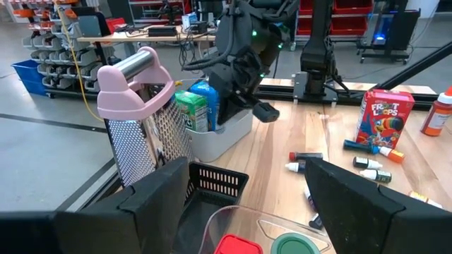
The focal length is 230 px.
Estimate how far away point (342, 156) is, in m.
0.48
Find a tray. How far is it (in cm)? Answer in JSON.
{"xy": [215, 187], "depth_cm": 40.8}
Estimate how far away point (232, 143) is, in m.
0.52
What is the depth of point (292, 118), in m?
0.62
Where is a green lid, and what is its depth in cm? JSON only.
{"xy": [292, 243], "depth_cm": 22.0}
